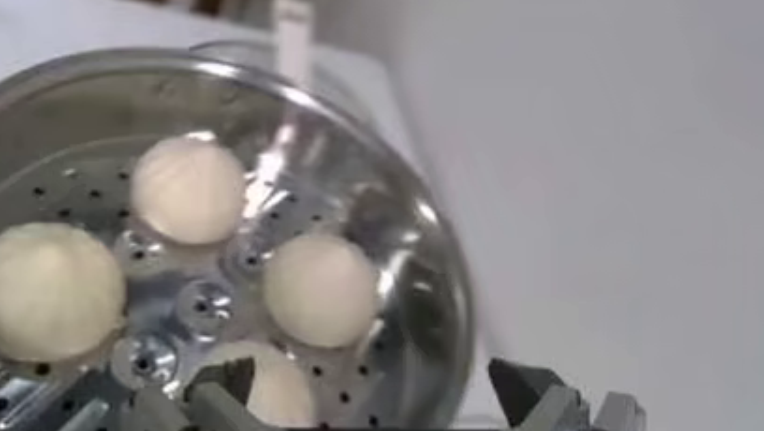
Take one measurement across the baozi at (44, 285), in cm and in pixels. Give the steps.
Real size ≈ 7.0 cm
Opposite edges: (44, 223), (44, 362)
Apparent size = 362 - 223 = 139 px
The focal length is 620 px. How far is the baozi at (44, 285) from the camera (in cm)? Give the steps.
Distance from the camera = focal length × real size / apparent size = 620 × 7.0 / 139 = 31.2 cm
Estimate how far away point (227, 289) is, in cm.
39.3
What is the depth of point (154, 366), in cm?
34.2
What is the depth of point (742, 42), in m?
0.426
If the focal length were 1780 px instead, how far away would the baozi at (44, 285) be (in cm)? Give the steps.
Distance from the camera = focal length × real size / apparent size = 1780 × 7.0 / 139 = 89.6 cm
